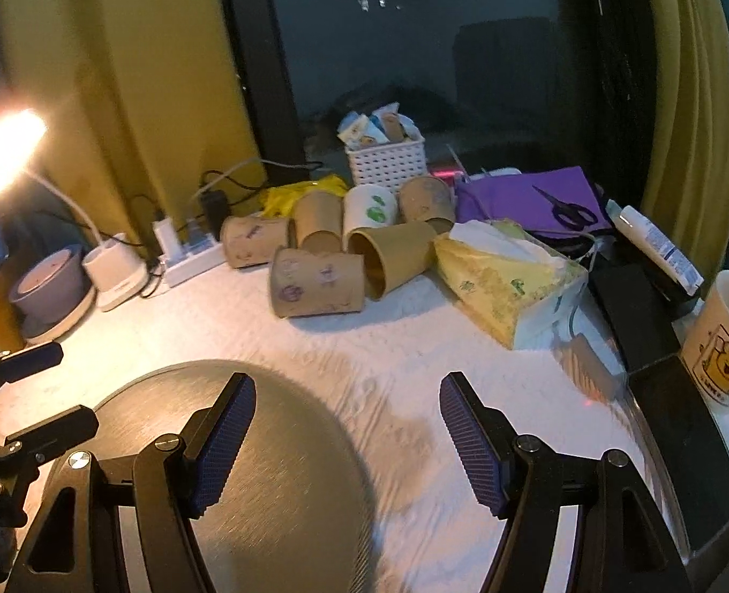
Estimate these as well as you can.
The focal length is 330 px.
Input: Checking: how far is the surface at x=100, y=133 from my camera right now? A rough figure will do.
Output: 31 centimetres
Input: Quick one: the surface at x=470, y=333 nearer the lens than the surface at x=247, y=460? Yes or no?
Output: no
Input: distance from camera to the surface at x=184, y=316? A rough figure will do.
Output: 36 centimetres
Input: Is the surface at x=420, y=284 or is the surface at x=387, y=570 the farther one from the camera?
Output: the surface at x=420, y=284
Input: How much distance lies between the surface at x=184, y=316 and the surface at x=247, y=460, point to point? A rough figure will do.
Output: 22 centimetres
